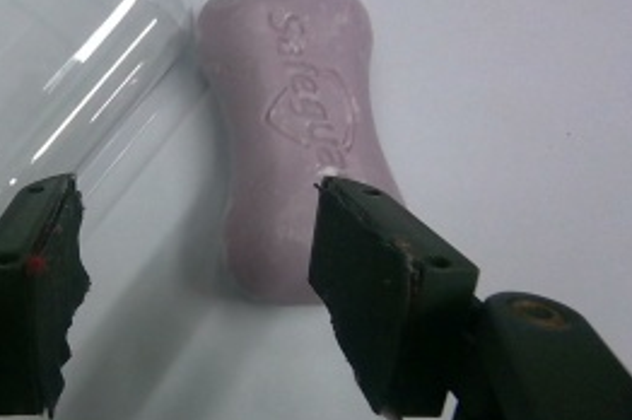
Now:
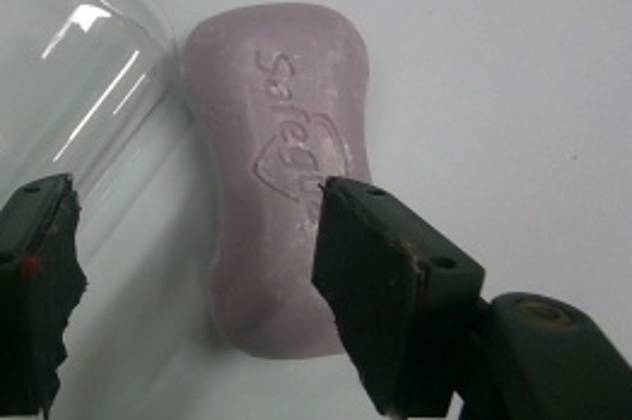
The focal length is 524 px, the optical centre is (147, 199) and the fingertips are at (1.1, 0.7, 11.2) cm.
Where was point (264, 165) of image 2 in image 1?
[275, 114]
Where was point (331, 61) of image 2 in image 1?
[339, 23]
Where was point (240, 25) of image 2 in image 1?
out of view
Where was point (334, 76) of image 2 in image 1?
[341, 36]
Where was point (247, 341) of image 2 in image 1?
[257, 284]
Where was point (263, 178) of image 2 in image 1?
[275, 125]
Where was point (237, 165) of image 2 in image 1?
[250, 116]
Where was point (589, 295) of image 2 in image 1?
[586, 290]
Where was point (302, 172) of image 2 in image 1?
[312, 120]
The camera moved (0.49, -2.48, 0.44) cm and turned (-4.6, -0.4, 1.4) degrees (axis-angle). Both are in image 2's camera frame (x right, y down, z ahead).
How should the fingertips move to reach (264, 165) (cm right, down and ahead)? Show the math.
Match in image 1: (275, 114)
Lens distortion: small
With the camera's turn undone = (275, 114) rotated by (4.6, 0.4, -1.4) degrees = (278, 67)
Parallax in y = 67 - 165 = -98 px
Pixels from centre = 67 - 199 = -132 px
Depth = (focal length * move down - pixels from centre * move ahead) / parallax = (524 * (-2.48) - (-132) * 0.44) / (-98) = (-1299.52 - (-58.08)) / (-98) = -1241.44 / (-98) = 12.7 cm
Right of the camera = (x - centre x) * depth / focal length = (264 - 147) * 12.7 / 524 = 2.8 cm
Down from the camera = (y - centre y) * depth / focal length = (165 - 199) * 12.7 / 524 = -0.8 cm
Offset = (right, down, depth) - fingertips = (2.8, -0.8, 12.7) - (1.1, 0.7, 11.2) = (1.7, -1.5, 1.5) cm
Between the fingers? no
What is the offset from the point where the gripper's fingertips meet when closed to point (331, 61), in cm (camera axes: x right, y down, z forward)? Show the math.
Match in image 1: (339, 23)
Lens distortion: small
With the camera's turn undone = (339, 23) rotated by (4.6, 0.4, -1.4) degrees = (344, -31)
Parallax in y = -31 - 61 = -92 px
Pixels from centre = -31 - 199 = -230 px
Depth = (focal length * move down - pixels from centre * move ahead) / parallax = (524 * (-2.48) - (-230) * 0.44) / (-92) = (-1299.52 - (-101.2)) / (-92) = -1198.32 / (-92) = 13.0 cm
Right of the camera = (x - centre x) * depth / focal length = (331 - 147) * 13.0 / 524 = 4.6 cm
Down from the camera = (y - centre y) * depth / focal length = (61 - 199) * 13.0 / 524 = -3.4 cm
Offset = (right, down, depth) - fingertips = (4.6, -3.4, 13.0) - (1.1, 0.7, 11.2) = (3.5, -4.1, 1.8) cm
Between the fingers? no
